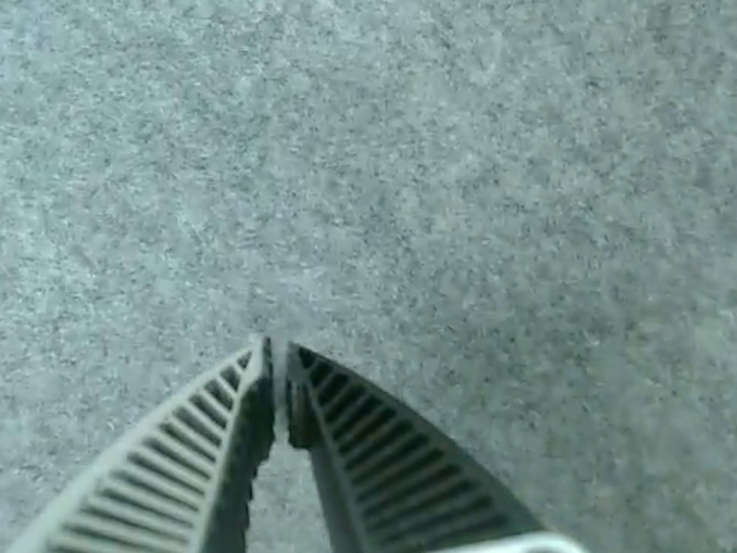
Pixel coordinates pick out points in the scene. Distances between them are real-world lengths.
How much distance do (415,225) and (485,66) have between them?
0.071 m

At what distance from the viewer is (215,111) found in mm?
252

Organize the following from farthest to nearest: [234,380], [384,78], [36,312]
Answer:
[384,78], [36,312], [234,380]

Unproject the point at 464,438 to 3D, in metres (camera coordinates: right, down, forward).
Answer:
(0.037, 0.062, 0.265)

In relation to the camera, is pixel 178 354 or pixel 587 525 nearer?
pixel 178 354

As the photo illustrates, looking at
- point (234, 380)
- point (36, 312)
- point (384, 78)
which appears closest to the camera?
point (234, 380)

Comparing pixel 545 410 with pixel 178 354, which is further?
pixel 545 410

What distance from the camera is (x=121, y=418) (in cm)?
24.3

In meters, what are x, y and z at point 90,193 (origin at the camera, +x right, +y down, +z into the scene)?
(-0.103, -0.031, 0.243)

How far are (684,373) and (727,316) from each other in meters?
0.030

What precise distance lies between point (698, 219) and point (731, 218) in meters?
0.015

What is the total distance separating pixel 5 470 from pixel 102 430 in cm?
3.6

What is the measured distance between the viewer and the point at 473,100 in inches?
10.61

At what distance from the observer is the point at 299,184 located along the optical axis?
0.841 feet

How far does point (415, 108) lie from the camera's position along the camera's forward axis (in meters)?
0.265

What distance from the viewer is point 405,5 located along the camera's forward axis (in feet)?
0.871

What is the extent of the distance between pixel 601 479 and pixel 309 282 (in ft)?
0.452

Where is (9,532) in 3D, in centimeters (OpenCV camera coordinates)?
(-12.7, 9.1, 23.6)

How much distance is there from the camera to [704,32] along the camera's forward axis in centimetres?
28.8

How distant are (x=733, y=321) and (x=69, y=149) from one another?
27.0cm

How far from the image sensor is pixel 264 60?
0.255 meters

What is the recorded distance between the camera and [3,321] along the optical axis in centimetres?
23.7
